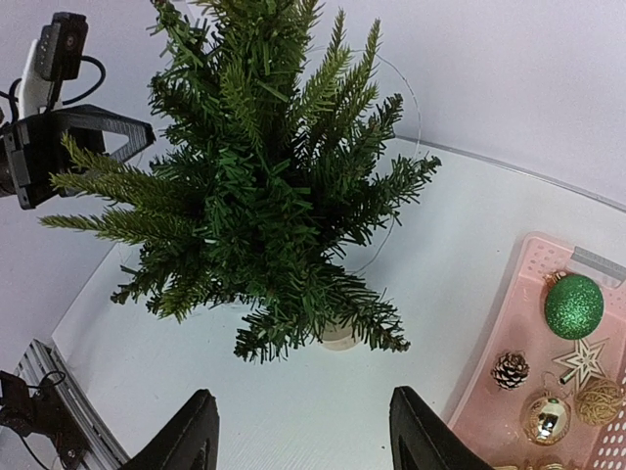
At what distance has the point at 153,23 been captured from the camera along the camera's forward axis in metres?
0.543

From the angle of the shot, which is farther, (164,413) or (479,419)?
(164,413)

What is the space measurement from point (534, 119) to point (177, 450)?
561mm

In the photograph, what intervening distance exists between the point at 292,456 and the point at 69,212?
0.578 m

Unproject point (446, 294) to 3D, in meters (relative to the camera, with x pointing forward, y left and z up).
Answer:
(0.411, -0.183, -0.077)

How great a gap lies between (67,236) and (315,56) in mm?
593

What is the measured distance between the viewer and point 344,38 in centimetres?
49.6

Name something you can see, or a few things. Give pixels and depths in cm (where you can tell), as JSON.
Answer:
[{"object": "wire", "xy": [419, 118]}, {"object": "green ball", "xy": [572, 305], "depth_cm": 28.6}, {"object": "gold star", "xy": [580, 360], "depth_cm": 29.6}, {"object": "pinecone", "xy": [512, 369], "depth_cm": 29.9}]

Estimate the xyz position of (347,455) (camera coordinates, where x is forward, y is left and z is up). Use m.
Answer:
(0.333, -0.048, -0.256)

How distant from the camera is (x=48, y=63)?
0.174 meters

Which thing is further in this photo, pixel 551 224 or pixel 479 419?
pixel 551 224

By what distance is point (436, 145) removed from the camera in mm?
569

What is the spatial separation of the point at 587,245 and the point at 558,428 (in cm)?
27.5

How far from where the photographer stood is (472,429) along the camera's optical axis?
306mm

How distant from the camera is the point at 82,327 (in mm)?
553

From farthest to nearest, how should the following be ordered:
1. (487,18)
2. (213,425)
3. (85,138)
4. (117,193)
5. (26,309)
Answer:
(26,309) > (487,18) > (85,138) > (117,193) > (213,425)

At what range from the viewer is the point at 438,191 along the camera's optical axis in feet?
1.645

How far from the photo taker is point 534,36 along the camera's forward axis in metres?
0.314
